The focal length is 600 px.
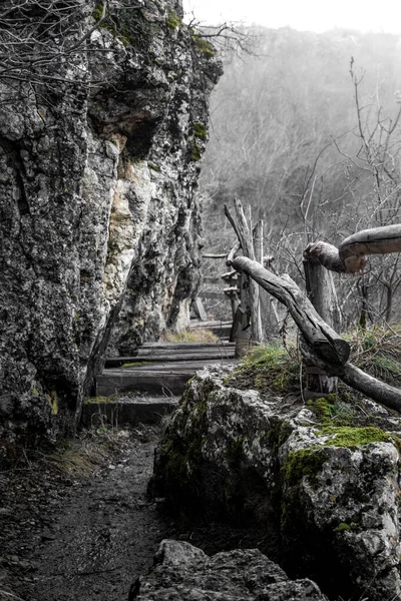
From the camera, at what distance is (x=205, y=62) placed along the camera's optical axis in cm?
1095

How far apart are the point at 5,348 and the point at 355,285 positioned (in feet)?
14.5

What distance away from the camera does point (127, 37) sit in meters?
5.93

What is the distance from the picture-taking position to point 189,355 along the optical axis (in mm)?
8711

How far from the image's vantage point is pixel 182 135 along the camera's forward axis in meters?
9.31

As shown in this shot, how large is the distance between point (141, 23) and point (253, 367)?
13.0 ft

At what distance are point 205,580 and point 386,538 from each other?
2.39ft

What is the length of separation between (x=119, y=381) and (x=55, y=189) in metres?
2.83

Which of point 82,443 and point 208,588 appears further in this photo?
point 82,443

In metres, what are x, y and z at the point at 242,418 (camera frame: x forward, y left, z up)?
(3.47, -0.24, -0.68)

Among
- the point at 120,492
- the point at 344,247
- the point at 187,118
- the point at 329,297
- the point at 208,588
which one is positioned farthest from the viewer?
the point at 187,118

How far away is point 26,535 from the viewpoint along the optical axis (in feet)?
12.2

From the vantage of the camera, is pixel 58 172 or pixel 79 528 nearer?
pixel 79 528

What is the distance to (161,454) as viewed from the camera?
4.30 meters

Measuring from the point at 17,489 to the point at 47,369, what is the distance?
3.50 feet

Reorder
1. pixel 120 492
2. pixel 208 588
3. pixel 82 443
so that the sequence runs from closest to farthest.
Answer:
pixel 208 588 < pixel 120 492 < pixel 82 443

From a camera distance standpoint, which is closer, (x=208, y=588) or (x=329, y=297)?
(x=208, y=588)

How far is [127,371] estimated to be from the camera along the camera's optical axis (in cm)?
748

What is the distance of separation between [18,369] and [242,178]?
78.2 feet

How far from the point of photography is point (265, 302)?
28.2 ft

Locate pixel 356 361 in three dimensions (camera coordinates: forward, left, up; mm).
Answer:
(3840, -1002, -390)

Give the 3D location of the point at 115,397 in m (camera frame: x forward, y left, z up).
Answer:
(6.80, 0.96, -1.10)

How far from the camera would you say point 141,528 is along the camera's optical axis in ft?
12.8
